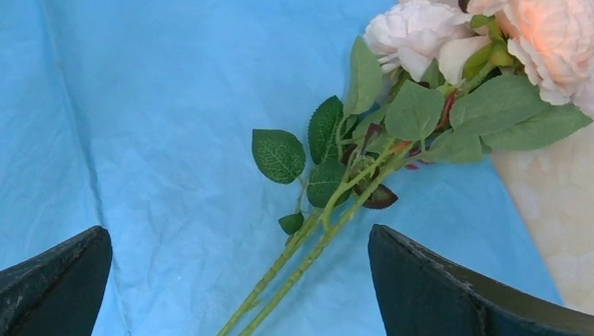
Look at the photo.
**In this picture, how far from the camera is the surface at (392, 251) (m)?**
0.129 metres

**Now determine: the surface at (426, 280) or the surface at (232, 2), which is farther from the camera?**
the surface at (232, 2)

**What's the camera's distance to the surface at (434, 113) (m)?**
0.236 metres

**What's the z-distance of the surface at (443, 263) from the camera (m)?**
0.110 metres

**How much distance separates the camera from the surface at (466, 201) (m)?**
0.292 metres

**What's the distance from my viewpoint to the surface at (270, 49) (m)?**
0.335 metres

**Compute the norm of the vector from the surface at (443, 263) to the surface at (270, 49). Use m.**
0.258 metres

